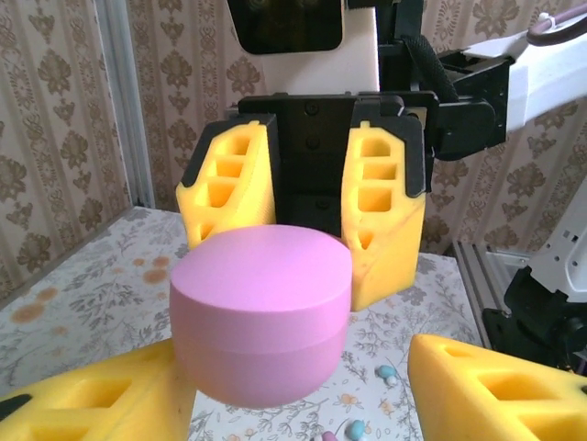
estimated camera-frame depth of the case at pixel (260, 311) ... 6 cm
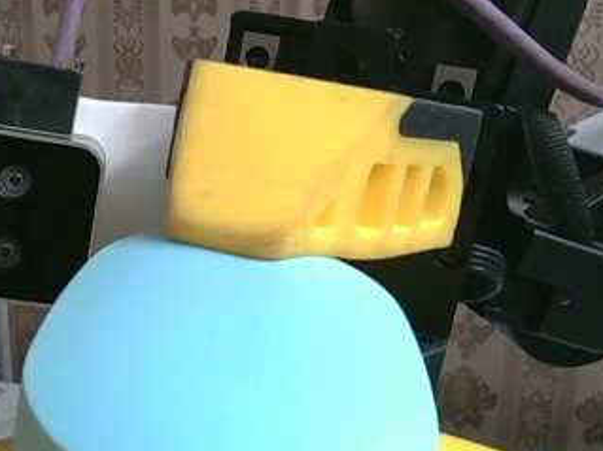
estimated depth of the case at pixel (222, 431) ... 6 cm
